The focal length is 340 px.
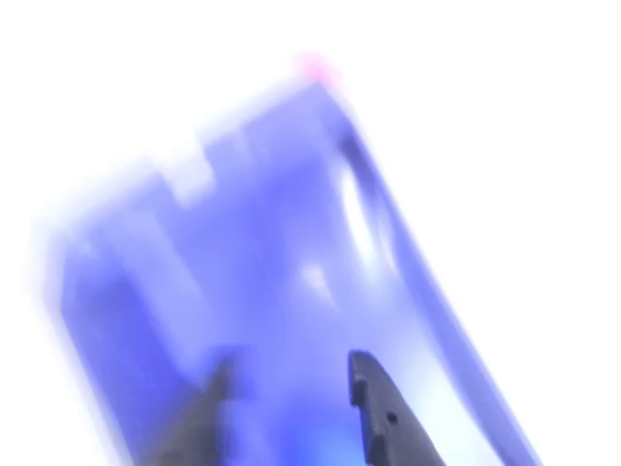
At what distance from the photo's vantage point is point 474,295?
19.7 cm

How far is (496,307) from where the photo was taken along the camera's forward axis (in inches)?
7.62

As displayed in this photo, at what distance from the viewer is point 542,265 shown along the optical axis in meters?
0.20

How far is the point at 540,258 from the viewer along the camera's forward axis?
0.649ft

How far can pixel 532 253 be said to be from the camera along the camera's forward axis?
0.20 metres

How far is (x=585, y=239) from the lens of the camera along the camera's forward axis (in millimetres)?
196

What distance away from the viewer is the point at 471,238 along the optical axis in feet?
0.68

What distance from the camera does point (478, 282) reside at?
0.20 m

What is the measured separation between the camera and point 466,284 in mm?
200
